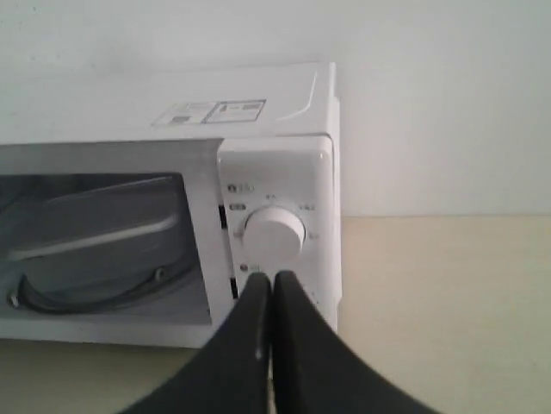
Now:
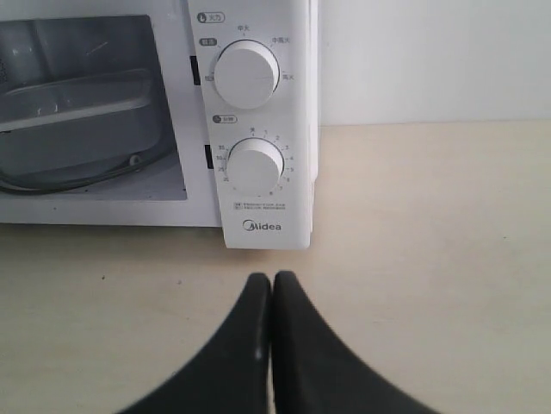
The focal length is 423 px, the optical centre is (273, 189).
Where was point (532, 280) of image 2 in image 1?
out of view
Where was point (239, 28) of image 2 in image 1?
[267, 196]
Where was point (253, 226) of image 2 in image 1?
hidden
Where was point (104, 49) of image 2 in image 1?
hidden
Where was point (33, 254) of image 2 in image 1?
[61, 376]
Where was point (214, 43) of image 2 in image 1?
[243, 208]
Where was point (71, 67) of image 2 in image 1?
[101, 177]
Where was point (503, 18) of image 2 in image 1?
[518, 125]
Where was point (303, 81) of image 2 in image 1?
[327, 239]
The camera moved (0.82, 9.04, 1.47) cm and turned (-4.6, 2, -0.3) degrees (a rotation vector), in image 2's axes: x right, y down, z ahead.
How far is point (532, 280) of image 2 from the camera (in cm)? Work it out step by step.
Same point in image 1: out of view, so can't triangulate
Depth by eye ~ 35.8 cm
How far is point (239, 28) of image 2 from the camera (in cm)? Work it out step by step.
Same point in image 1: (267, 196)
Lens distortion: small
With the camera's turn undone = (267, 196) rotated by (4.6, -2, 0.3) degrees = (252, 162)
Disparity in y = 162 - 28 = 134 px
Pixels from centre = 162 - 189 = -27 px
Depth = (focal length * move down - pixels from centre * move ahead) / disparity = (423 * 9.04 - (-27) * 1.47) / 134 = (3823.92 - (-39.69)) / 134 = 3863.61 / 134 = 28.8 cm
